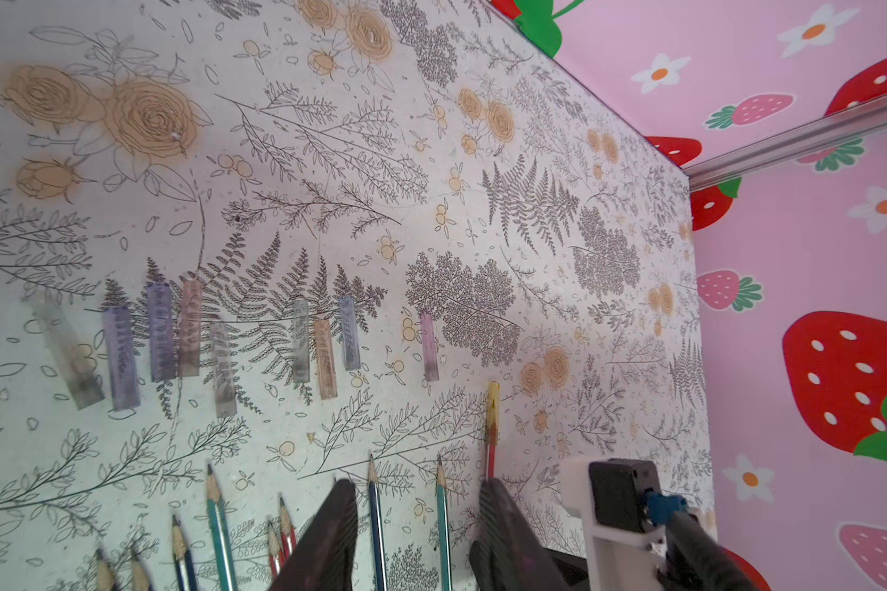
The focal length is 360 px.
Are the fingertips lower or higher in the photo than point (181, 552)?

higher

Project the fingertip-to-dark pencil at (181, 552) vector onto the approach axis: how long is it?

around 4 cm

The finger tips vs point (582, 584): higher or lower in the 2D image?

higher

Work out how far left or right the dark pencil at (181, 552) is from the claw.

12 cm left

